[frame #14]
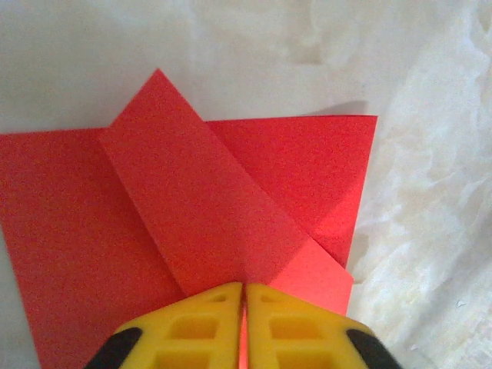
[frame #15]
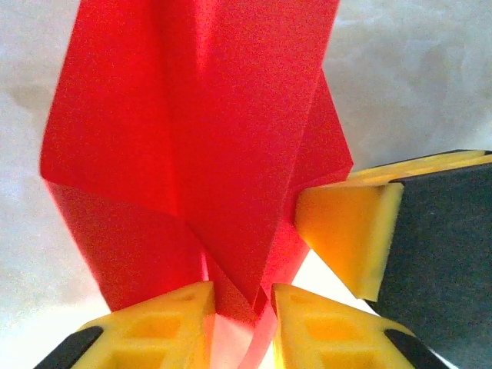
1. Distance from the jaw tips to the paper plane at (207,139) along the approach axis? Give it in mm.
21mm
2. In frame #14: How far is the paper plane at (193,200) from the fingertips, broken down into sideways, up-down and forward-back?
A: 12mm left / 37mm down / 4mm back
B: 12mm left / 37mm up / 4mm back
B: 12mm left / 37mm up / 4mm back
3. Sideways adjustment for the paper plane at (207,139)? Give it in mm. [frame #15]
11mm left
